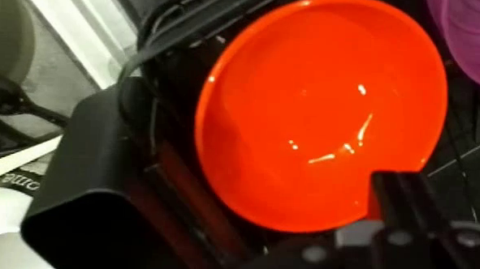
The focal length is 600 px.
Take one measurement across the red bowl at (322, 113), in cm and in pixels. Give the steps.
Physical size ≈ 14.0 cm
Edges: (219, 198), (418, 24)
Size in pixels = √((418 − 219)² + (198 − 24)²) = 264 px
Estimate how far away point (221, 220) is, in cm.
31.3
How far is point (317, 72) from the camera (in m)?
0.35
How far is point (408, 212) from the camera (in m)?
0.14
